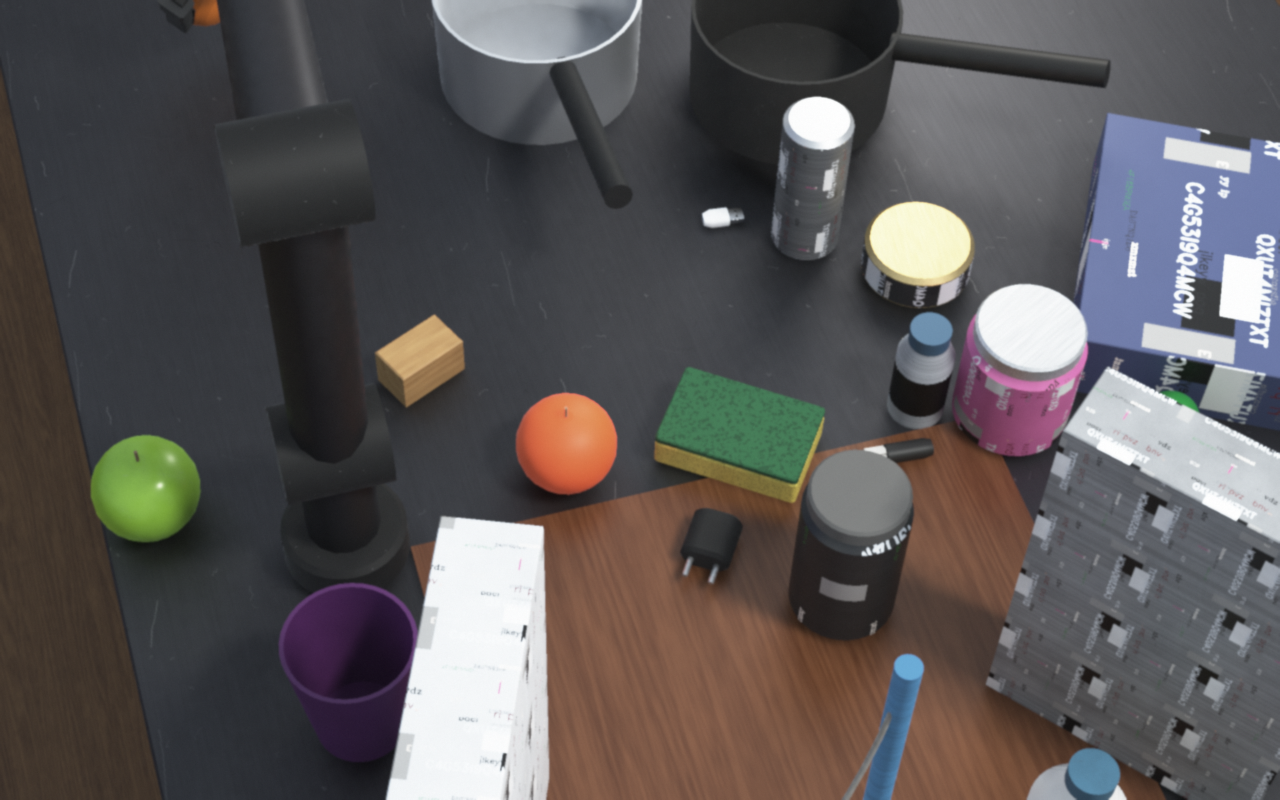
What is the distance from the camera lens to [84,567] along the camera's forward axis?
2341 mm

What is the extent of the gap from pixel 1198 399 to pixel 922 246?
23.7cm

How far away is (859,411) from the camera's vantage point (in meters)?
1.626

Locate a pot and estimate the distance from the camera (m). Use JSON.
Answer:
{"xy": [826, 54], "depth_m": 1.844}

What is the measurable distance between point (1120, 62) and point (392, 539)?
30.50 inches

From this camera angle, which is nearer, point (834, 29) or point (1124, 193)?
point (1124, 193)

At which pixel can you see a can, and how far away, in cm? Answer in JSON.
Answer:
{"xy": [917, 255], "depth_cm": 167.2}

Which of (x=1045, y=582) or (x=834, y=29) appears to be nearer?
(x=1045, y=582)

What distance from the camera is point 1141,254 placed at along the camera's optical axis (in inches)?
64.70

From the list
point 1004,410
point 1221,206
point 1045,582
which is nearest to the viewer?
point 1045,582

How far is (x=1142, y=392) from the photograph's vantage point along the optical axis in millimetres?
1266

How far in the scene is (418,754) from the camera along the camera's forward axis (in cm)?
111.2

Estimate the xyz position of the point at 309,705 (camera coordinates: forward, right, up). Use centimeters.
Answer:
(137.7, -20.9, -19.3)

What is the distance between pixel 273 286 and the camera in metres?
1.231

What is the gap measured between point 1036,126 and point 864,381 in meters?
0.311

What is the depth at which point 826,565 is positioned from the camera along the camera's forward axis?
1.433 meters

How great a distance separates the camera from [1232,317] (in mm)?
1609

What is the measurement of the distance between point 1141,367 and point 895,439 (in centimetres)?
18.8

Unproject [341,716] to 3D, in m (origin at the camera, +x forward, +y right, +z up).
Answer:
(1.373, -0.188, -0.199)
